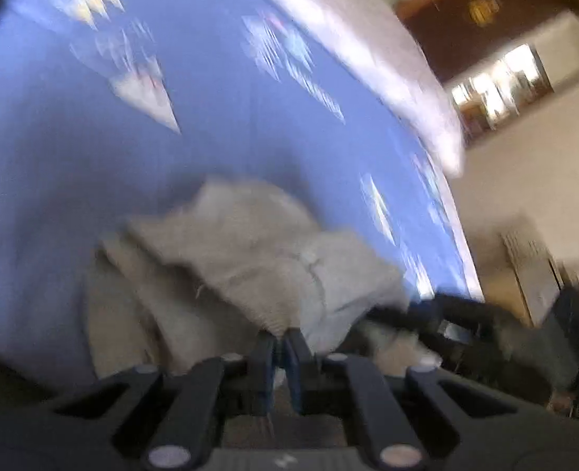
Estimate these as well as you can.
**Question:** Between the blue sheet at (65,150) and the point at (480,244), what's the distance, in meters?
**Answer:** 2.183 meters

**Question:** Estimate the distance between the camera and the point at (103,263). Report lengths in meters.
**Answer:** 0.249 meters

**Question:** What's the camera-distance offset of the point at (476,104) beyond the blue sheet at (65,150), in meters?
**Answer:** 2.762 meters

